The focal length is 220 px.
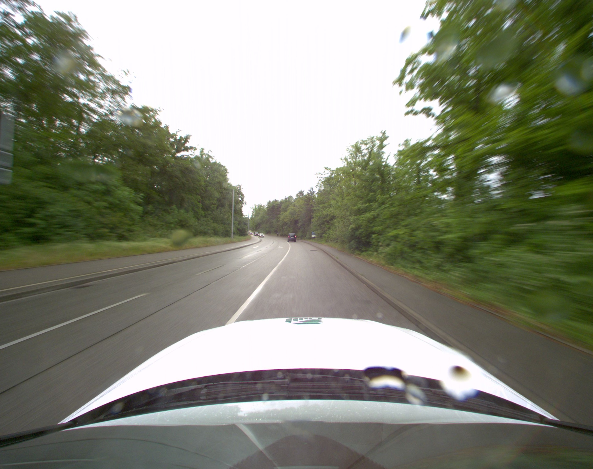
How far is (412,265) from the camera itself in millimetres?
8013

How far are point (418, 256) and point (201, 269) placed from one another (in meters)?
8.94

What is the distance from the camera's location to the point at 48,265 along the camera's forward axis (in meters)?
8.78

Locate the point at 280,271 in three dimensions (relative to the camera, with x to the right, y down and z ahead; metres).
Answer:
(-0.86, 1.57, 9.34)

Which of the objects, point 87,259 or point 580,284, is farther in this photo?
point 87,259

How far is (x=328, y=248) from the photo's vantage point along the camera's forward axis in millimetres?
21257

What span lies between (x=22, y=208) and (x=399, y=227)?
1698 cm

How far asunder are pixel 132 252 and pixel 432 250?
15842 mm

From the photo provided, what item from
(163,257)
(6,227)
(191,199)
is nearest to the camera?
(6,227)

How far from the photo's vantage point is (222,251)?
1968 centimetres

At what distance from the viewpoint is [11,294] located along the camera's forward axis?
541 centimetres

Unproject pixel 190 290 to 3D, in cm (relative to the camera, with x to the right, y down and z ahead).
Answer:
(-305, 156, 615)

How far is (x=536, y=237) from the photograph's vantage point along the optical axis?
14.5ft

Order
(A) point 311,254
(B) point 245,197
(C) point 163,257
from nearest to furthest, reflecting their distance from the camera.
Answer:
1. (C) point 163,257
2. (A) point 311,254
3. (B) point 245,197

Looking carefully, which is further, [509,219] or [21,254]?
[21,254]

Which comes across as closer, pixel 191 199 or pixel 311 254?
pixel 311 254

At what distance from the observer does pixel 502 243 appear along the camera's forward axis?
5186mm

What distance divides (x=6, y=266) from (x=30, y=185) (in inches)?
174

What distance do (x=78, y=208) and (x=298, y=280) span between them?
12.9m

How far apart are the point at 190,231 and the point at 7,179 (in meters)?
19.1

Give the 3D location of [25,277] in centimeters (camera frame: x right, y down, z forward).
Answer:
(-847, 136, 684)

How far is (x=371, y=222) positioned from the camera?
14.8m

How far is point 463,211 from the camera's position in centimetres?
661
